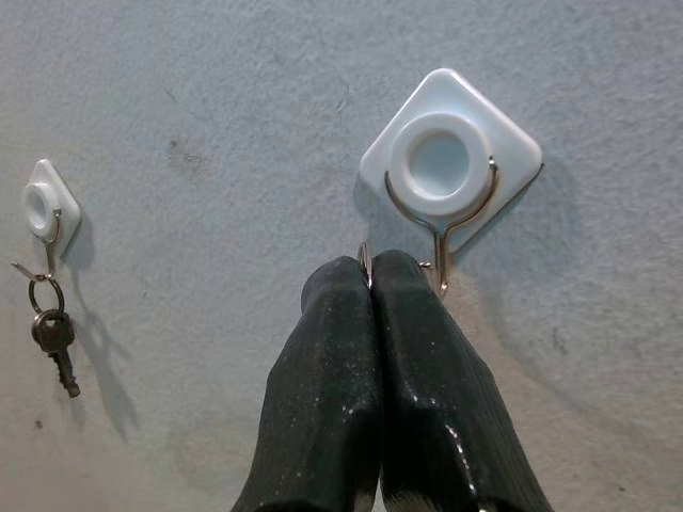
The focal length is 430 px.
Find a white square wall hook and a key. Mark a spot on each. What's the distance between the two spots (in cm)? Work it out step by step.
White square wall hook: at (432, 152), depth ≈ 12.3 cm
Key: at (53, 328), depth ≈ 24.1 cm
Offset in the image plane ≈ 20.1 cm
Depth offset = 24.1 - 12.3 = 11.8 cm
Total distance = sqrt(offset in the image plane^2 + depth offset^2) = sqrt(20.1^2 + 11.8^2) = 23.3 cm
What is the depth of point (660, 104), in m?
0.098
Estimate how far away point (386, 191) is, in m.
0.132
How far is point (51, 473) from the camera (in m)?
0.307
